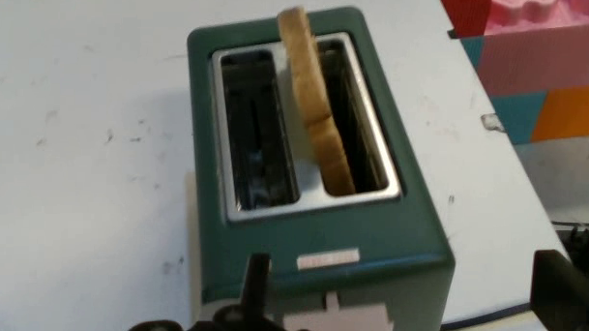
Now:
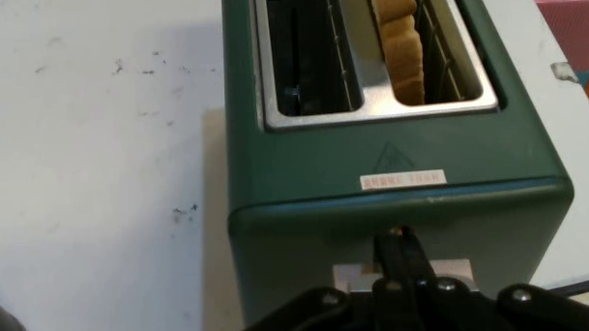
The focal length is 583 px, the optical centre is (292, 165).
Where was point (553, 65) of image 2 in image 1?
[483, 116]
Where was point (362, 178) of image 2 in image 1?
[298, 260]
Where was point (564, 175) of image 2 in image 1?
[446, 249]
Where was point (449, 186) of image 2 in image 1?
[361, 262]
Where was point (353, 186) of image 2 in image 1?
[292, 266]
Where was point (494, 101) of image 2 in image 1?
[397, 190]
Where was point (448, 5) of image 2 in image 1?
[366, 108]
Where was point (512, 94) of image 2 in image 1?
[411, 183]
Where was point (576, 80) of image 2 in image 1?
[502, 129]
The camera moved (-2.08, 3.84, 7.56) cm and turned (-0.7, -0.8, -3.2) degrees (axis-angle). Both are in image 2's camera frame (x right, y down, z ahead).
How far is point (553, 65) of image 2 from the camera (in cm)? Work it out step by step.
In image 1: (483, 116)
Lens distortion: small
With the camera's turn undone = (483, 116) rotated by (0.7, 0.8, 3.2) degrees = (495, 120)
Parallax in x = 495 − 553 = -58 px
Pixels from centre = 495 − 292 = 203 px
Depth = (focal length × move right − pixels from centre × move ahead) ÷ parallax = (583 × (-2.08) − 203 × 7.56) ÷ (-58) = (-1212.64 − 1534.68) ÷ (-58) = -2747.32 ÷ (-58) = 47.4 cm
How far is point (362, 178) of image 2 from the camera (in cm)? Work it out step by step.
In image 1: (298, 260)
Lens distortion: small
With the camera's turn undone = (298, 260) rotated by (0.7, 0.8, 3.2) degrees = (301, 253)
Parallax in y = 253 − 178 = 75 px
Pixels from centre = 253 − 165 = 88 px
Depth = (focal length × move down − pixels from centre × move ahead) ÷ parallax = (583 × 3.84 − 88 × 7.56) ÷ 75 = (2238.72 − 665.28) ÷ 75 = 1573.44 ÷ 75 = 21.0 cm
